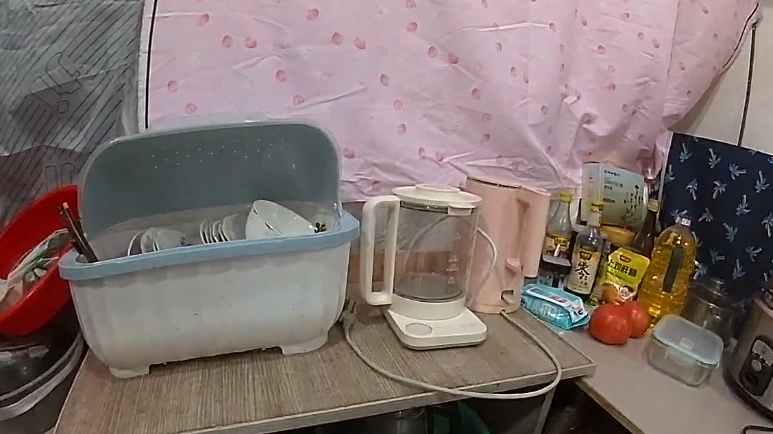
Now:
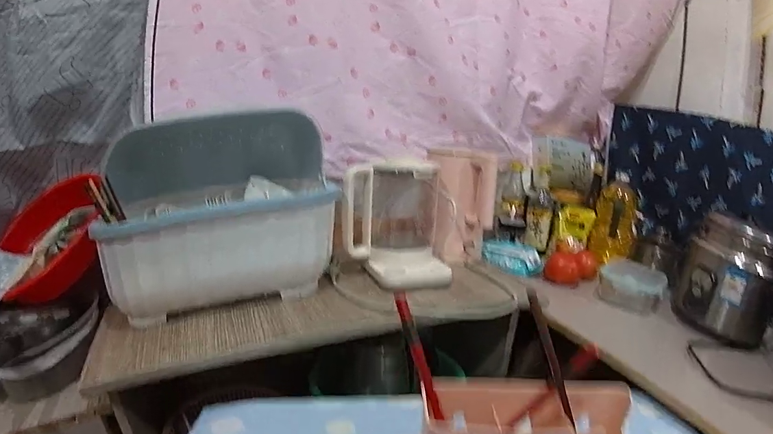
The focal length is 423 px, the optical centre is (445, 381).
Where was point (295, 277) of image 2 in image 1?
[299, 331]
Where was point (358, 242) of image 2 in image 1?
[377, 287]
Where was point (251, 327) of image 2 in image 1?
[242, 393]
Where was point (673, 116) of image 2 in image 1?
[736, 152]
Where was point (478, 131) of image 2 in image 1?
[525, 155]
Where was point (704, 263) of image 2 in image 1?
[767, 334]
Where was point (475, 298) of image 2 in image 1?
[509, 363]
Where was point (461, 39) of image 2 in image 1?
[511, 47]
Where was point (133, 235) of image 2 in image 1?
[105, 278]
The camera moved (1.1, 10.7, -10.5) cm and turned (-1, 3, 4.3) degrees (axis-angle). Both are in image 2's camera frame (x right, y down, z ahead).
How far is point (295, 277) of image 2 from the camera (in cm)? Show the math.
In image 1: (299, 331)
Lens distortion: too large to triangulate
Estimated depth ≈ 64.2 cm
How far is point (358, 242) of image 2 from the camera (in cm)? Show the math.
In image 1: (377, 287)
Lens distortion: too large to triangulate
Estimated depth ≈ 74.8 cm
